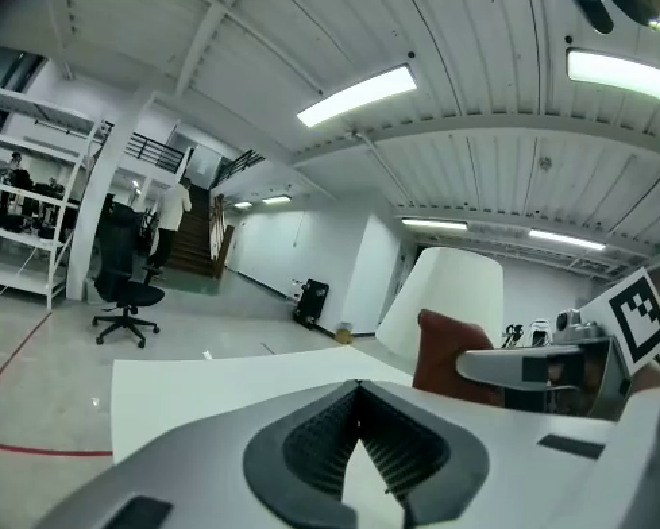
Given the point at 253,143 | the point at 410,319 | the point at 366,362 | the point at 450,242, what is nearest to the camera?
the point at 410,319

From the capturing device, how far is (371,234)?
3656 millimetres

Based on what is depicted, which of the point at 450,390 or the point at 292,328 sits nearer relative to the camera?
the point at 450,390

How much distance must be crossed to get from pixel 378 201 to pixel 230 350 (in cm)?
331.7

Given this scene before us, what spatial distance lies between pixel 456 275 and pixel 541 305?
4646mm

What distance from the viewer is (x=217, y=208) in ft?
16.75

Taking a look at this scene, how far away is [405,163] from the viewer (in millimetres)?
2621

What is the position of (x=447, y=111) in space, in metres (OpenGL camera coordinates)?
(1.073, 1.514, -1.541)

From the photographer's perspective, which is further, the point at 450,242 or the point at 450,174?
the point at 450,242

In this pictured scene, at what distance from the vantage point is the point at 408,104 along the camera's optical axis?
65.67 inches

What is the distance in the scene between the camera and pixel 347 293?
3.44m

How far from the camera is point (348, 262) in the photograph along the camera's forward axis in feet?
11.69

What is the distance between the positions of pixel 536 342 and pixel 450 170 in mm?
2287

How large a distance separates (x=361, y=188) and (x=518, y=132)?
9.133ft

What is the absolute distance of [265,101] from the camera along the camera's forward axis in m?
2.19

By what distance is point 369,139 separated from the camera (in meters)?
2.10

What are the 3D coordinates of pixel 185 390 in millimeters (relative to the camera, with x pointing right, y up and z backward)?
(-290, -237, -317)

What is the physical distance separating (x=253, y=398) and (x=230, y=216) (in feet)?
19.92

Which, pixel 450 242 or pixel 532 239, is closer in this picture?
pixel 532 239

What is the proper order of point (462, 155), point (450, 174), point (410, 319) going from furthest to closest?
point (450, 174), point (462, 155), point (410, 319)

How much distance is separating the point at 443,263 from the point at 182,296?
3.29 m

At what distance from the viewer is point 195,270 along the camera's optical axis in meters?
4.25

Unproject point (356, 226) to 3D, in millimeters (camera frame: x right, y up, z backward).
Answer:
(479, 703, -3655)
